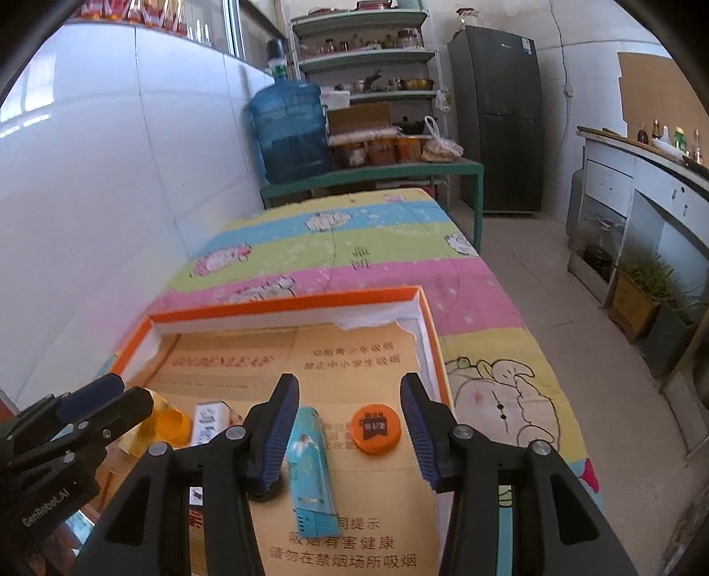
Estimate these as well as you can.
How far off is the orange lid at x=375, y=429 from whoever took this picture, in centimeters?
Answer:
14.3
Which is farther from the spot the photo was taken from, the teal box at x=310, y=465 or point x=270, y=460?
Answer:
teal box at x=310, y=465
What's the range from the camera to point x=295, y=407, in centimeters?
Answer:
11.1
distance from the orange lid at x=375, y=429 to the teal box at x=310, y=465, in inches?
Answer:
1.7
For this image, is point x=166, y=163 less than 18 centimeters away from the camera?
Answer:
no
